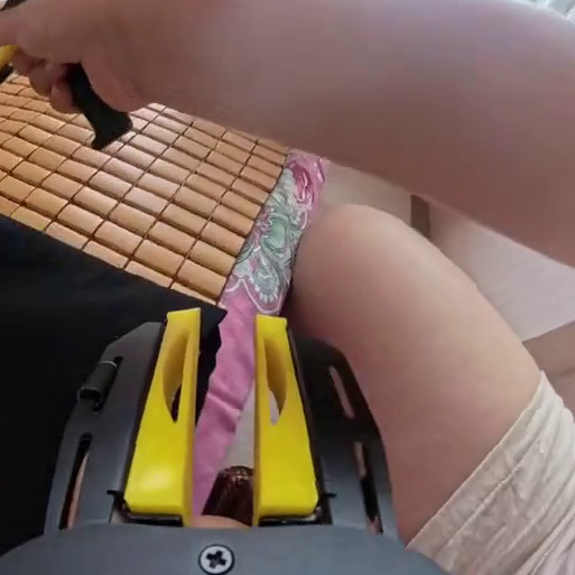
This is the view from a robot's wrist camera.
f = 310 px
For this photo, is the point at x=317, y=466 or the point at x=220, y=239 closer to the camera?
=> The nearer to the camera, of the point at x=317, y=466 and the point at x=220, y=239, is the point at x=317, y=466.
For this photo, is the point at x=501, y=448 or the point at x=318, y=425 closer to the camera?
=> The nearer to the camera, of the point at x=501, y=448 and the point at x=318, y=425, is the point at x=318, y=425.
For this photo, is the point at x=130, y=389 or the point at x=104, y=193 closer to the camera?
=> The nearer to the camera, of the point at x=130, y=389 and the point at x=104, y=193, is the point at x=130, y=389.
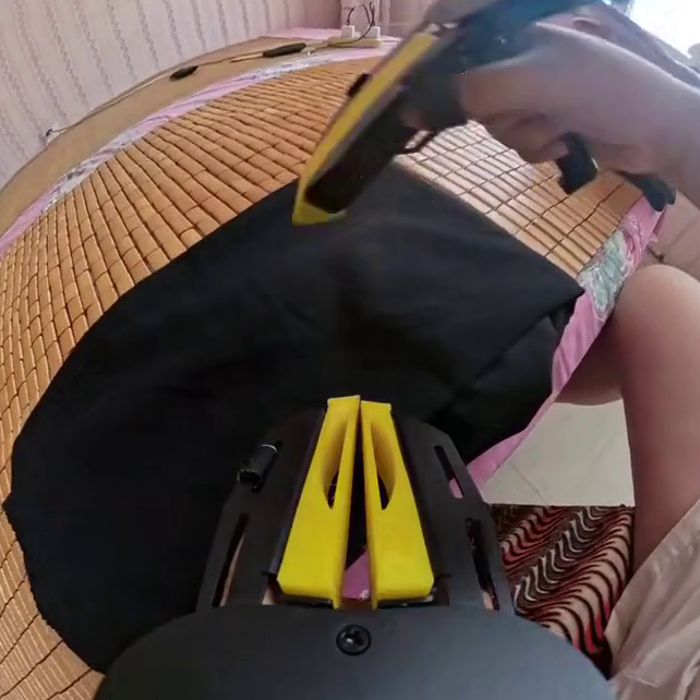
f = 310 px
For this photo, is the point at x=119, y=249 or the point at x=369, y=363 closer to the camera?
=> The nearer to the camera, of the point at x=119, y=249 and the point at x=369, y=363, is the point at x=369, y=363.
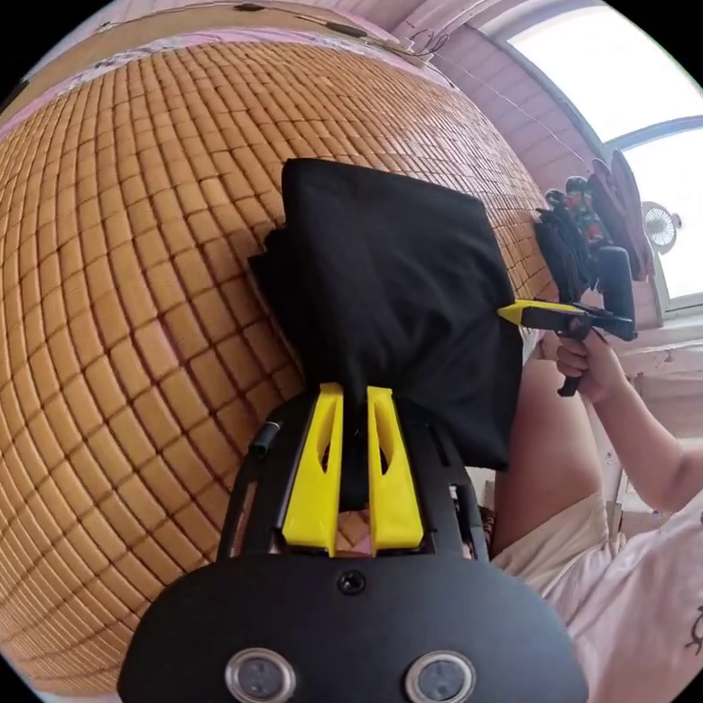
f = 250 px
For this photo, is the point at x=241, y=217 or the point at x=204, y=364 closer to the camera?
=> The nearer to the camera, of the point at x=241, y=217 and the point at x=204, y=364, is the point at x=204, y=364.
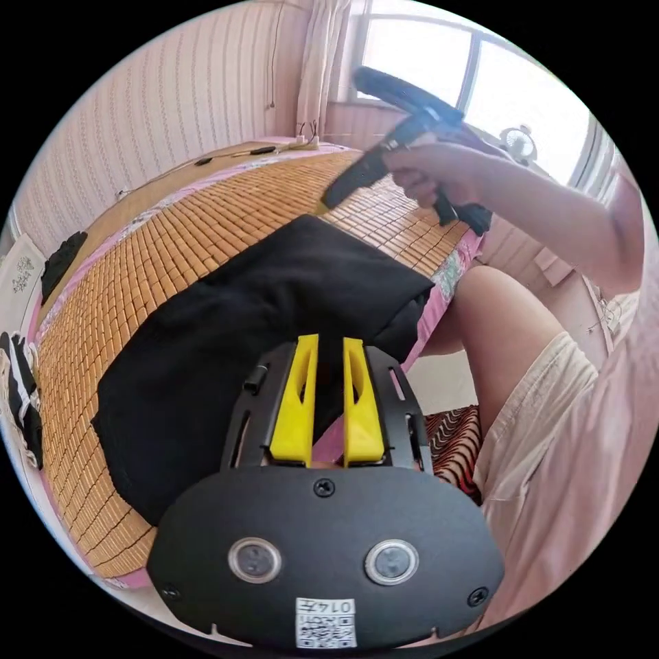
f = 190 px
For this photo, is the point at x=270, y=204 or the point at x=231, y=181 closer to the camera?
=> The nearer to the camera, of the point at x=270, y=204 and the point at x=231, y=181, is the point at x=270, y=204.
